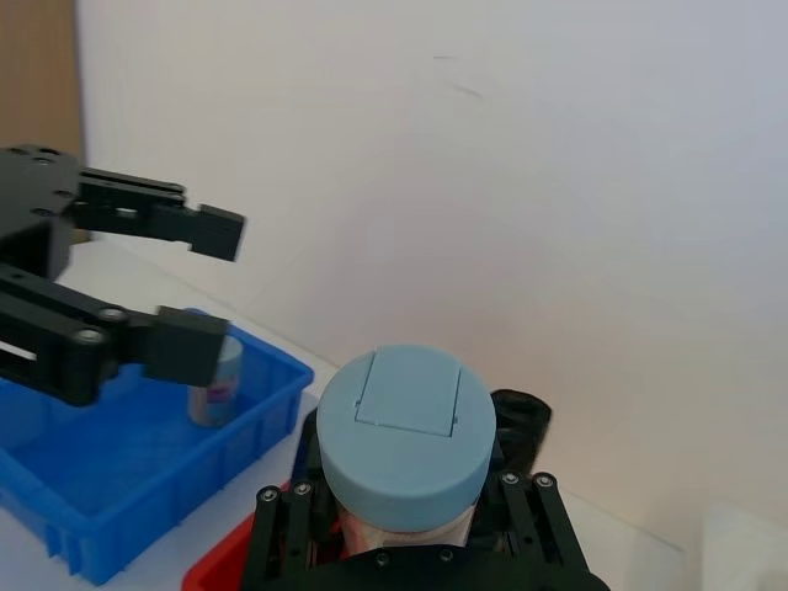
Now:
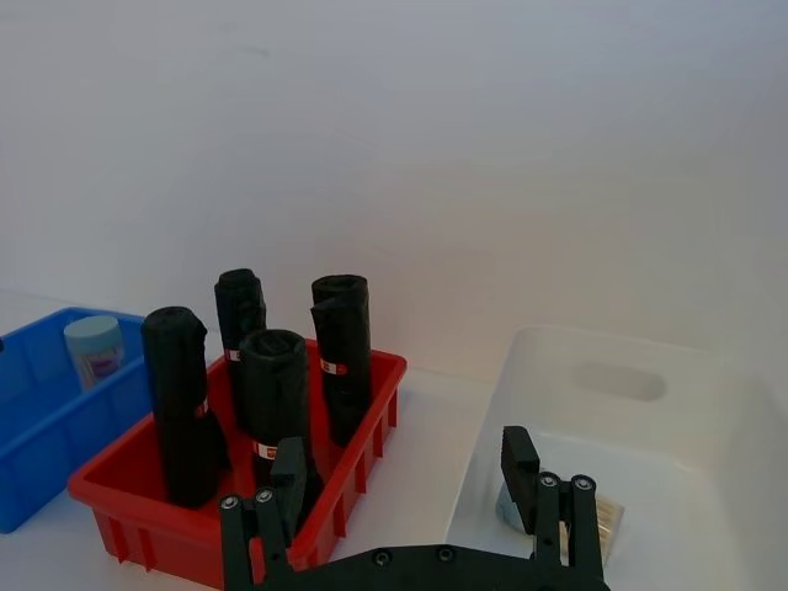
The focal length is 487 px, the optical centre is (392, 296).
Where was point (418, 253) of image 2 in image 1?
[586, 360]
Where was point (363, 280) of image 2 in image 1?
[546, 408]
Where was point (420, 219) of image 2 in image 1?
[602, 326]
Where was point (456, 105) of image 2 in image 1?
[698, 216]
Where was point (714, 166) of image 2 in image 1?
out of view
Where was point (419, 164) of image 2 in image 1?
[624, 267]
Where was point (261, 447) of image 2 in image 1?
out of view
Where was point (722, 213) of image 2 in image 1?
out of view
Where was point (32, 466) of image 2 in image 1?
[137, 523]
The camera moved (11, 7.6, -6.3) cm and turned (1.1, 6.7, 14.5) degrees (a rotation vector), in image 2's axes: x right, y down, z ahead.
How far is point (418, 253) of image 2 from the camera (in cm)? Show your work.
Match in image 1: (586, 360)
Lens distortion: small
With the camera's turn undone = (586, 360) rotated by (-1.1, -6.7, -14.5) degrees = (534, 325)
Parallax in x = 534 − 418 = 116 px
Pixels from centre = 534 − 392 = 142 px
Depth = (focal length × move right − pixels from centre × move ahead) / parallax = (487 × 11 − 142 × (-6.3)) / 116 = (5357 − (-894.6)) / 116 = 6251.6 / 116 = 53.9 cm
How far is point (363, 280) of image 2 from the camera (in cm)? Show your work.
Match in image 1: (546, 408)
Lens distortion: small
With the camera's turn undone = (546, 408) rotated by (-1.1, -6.7, -14.5) degrees = (510, 380)
Parallax in x = 510 − 363 = 147 px
Pixels from centre = 510 − 392 = 118 px
Depth = (focal length × move right − pixels from centre × move ahead) / parallax = (487 × 11 − 118 × (-6.3)) / 147 = (5357 − (-743.4)) / 147 = 6100.4 / 147 = 41.5 cm
